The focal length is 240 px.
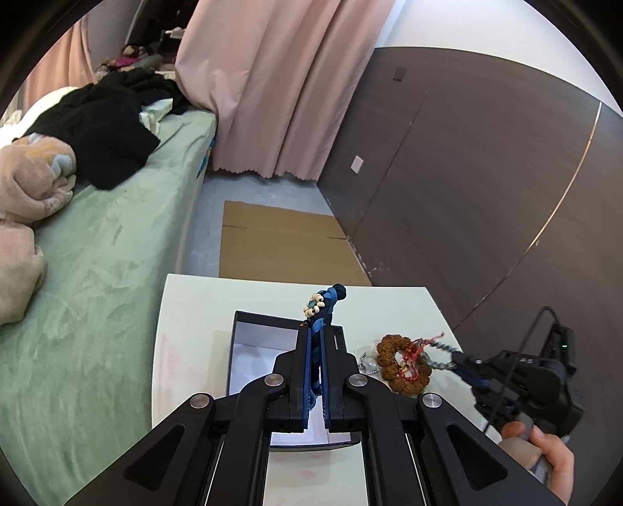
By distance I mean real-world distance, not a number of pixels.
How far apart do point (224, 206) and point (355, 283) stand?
766 millimetres

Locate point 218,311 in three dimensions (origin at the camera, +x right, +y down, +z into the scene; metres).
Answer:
(-0.106, 0.045, 0.249)

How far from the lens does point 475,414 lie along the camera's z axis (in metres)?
0.24

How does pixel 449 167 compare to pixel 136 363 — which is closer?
pixel 136 363

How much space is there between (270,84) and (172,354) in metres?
1.35

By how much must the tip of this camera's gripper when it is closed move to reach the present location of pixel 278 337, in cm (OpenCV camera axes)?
(-3.3, 3.0, 9.3)

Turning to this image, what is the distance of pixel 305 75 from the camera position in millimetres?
1015

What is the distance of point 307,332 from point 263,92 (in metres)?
1.37

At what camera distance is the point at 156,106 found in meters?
0.60

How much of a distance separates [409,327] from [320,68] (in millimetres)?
1419

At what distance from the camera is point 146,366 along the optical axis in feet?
0.59

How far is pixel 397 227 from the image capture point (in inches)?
37.61

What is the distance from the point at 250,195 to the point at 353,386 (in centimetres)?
137.3

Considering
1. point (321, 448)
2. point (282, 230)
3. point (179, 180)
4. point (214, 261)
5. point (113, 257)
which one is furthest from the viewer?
point (282, 230)

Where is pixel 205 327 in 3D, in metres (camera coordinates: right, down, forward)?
(-0.113, 0.060, 0.230)

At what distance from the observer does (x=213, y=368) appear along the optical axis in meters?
0.20

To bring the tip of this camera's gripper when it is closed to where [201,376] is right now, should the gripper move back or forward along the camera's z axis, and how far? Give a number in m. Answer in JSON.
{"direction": "forward", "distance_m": 0.060}

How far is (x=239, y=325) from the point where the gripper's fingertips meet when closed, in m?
0.10

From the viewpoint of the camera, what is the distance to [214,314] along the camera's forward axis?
9.62 inches

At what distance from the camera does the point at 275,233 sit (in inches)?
44.63

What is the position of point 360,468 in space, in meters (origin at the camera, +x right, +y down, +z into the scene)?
(0.046, 0.192, 0.170)

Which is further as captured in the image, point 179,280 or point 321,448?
point 179,280

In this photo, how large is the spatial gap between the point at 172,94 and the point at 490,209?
1331 mm

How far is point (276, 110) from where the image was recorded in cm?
112.2

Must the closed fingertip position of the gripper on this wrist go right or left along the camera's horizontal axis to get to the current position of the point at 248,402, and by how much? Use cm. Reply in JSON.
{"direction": "left", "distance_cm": 2.0}

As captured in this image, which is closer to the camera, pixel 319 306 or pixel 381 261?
pixel 319 306

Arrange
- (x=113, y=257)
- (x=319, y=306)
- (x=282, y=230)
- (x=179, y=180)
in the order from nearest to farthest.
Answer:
(x=319, y=306), (x=113, y=257), (x=179, y=180), (x=282, y=230)
